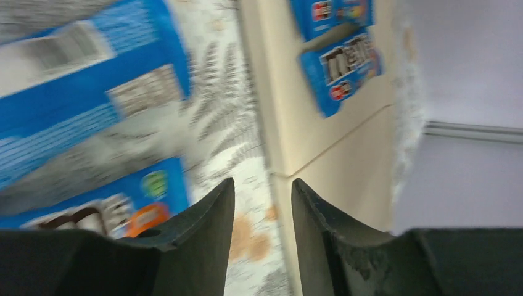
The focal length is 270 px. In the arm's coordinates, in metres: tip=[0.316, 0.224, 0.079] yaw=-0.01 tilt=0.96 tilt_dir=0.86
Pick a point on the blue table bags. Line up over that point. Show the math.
Blue table bags: at (80, 98)
Where the gripper would land: (194, 160)
Offset right in the picture: about -0.073 m
Offset up in the picture: about 0.047 m
Picture right, in the arm's axes = (cos(yaw), sin(yaw)) = (cos(-0.01), sin(-0.01)) = (1.000, -0.010)
Picture up, in the arm's axes = (-sin(yaw), cos(yaw)) = (0.010, 1.000)
Move = offset right * picture right + offset up * picture up = -0.073 * (1.000, -0.010) + 0.047 * (0.010, 1.000) = (-0.073, 0.048) m
Target = tip + move = (0.316, 0.224) + (-0.073, 0.048) = (0.243, 0.272) m
Length of the move = sqrt((-0.073)^2 + 0.048^2) = 0.087 m
Lined up before moving (within 0.02 m)? 0.087 >= 0.02, so no
